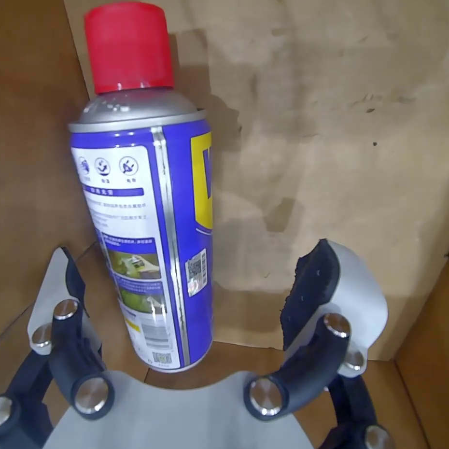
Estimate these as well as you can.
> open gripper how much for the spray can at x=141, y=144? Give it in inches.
2.2 inches.
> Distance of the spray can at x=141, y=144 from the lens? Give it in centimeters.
7.7 centimeters.
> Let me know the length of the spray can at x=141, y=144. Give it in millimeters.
179 millimeters.
